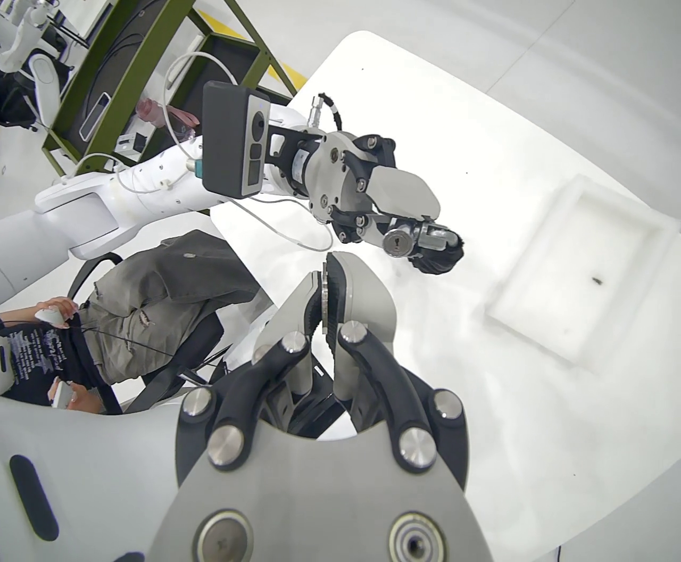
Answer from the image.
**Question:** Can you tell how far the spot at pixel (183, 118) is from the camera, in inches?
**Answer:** 36.3in

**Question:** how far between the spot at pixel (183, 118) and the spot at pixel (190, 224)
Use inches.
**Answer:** 31.5in

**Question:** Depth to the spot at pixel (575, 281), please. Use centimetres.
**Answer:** 37.0cm

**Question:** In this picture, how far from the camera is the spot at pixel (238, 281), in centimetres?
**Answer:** 83.1cm

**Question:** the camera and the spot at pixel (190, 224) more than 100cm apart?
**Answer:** yes

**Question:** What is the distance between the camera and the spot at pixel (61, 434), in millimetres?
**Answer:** 217mm

